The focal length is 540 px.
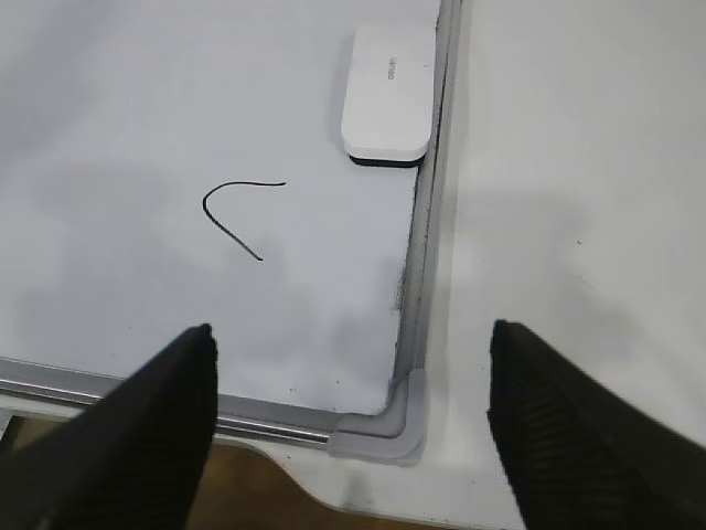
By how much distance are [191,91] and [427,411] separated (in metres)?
0.29

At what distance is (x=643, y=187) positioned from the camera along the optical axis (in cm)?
35.8

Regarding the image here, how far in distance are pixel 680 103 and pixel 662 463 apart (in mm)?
406

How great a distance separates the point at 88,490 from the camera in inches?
2.58

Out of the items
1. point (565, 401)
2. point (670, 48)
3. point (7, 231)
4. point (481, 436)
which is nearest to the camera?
point (565, 401)

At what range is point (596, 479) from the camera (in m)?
0.08

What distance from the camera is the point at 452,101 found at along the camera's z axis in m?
0.41

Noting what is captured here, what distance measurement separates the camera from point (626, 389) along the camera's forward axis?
0.944 ft

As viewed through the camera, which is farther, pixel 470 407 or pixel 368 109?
pixel 368 109

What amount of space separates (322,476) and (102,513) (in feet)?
0.72

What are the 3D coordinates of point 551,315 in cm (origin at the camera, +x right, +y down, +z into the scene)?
(11.2, 4.0, 31.1)

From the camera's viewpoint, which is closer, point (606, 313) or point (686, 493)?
point (686, 493)

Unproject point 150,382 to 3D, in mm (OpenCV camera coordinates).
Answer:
(-34, 23, 90)

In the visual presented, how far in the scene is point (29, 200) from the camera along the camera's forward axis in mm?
361

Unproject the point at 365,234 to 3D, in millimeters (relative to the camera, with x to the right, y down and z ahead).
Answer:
(6, -7, 339)

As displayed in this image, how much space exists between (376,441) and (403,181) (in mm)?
168

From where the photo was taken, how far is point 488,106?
0.40m

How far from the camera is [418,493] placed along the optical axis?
0.867 ft

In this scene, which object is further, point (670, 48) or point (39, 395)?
point (670, 48)

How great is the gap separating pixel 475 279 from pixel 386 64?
0.543 ft

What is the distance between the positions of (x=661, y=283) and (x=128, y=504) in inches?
12.76

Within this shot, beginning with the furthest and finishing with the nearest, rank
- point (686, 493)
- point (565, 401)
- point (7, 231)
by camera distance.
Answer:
point (7, 231), point (565, 401), point (686, 493)

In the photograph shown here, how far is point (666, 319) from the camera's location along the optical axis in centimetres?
30.9
